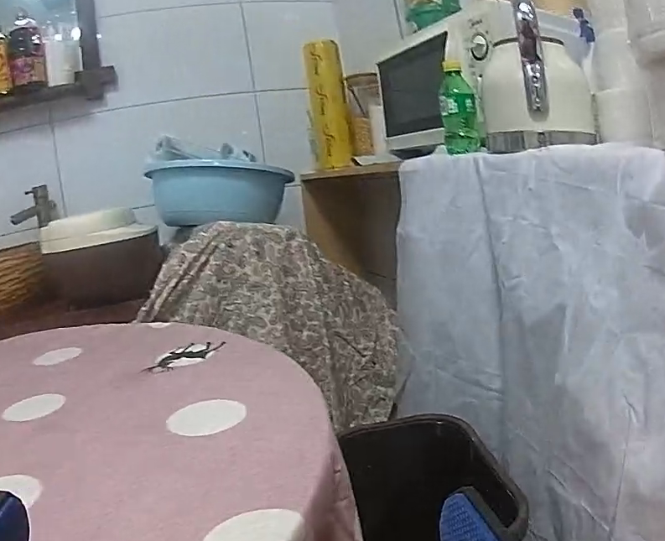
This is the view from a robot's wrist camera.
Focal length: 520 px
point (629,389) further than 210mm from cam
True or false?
True.
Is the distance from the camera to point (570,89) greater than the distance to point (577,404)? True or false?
True.
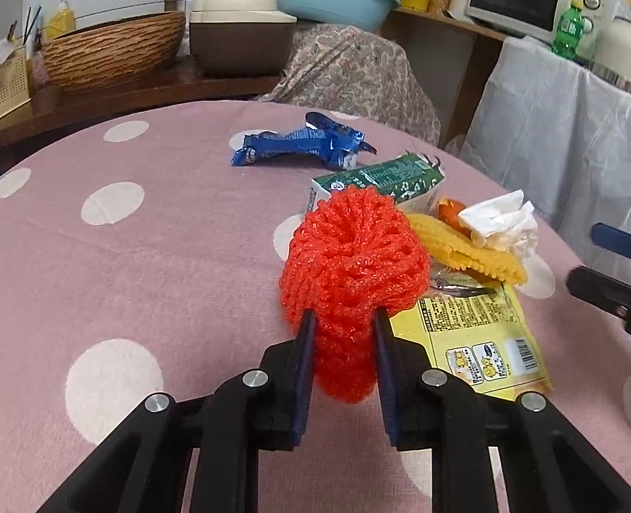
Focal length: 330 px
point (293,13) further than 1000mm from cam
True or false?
False.
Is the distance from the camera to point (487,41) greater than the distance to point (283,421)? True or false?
True.
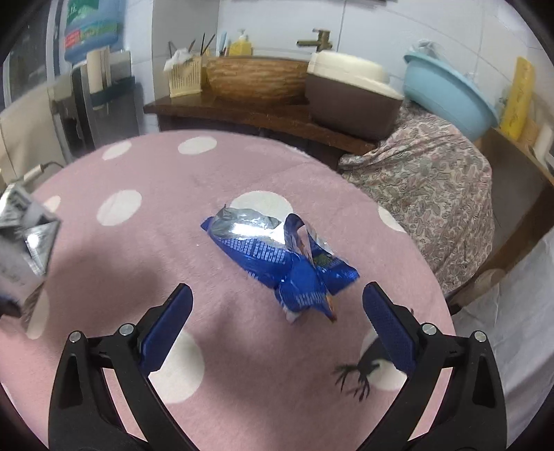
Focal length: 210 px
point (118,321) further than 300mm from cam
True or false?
False.
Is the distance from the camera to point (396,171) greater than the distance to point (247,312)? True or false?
True.
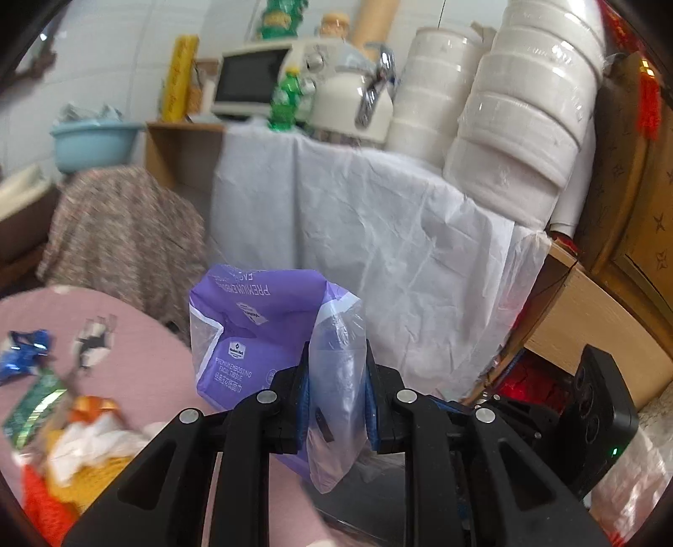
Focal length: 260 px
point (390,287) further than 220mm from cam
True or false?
True.
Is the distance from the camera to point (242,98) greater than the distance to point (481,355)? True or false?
True.
